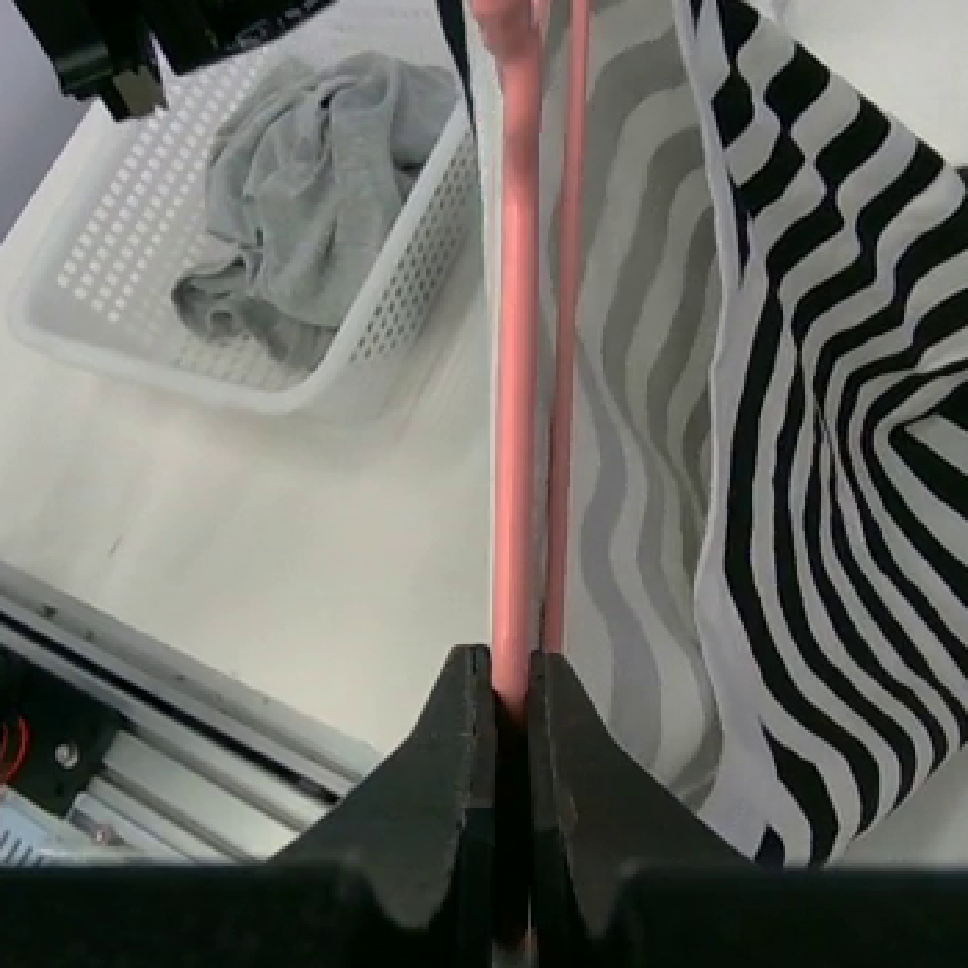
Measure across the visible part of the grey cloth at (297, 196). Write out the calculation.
Real size: about 20.8 cm
Endpoints: (225, 339), (371, 53)
Apparent size = sqrt((371 - 225)^2 + (339 - 53)^2) = 321 px
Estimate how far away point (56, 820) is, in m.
0.639
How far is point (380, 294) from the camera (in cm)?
58.3
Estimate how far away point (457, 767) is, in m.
0.096
